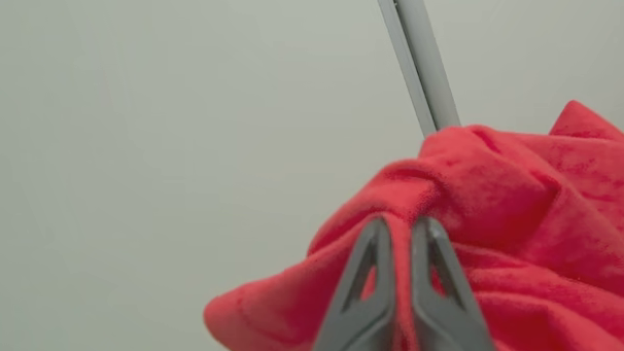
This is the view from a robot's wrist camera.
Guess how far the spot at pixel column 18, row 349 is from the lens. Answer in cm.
roughly 55 centimeters
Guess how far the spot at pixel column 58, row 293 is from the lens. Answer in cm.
roughly 56 centimeters
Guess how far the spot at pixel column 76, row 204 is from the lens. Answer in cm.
roughly 57 centimeters
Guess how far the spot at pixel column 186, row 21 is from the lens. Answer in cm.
roughly 61 centimeters
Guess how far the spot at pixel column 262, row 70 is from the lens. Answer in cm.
roughly 64 centimeters
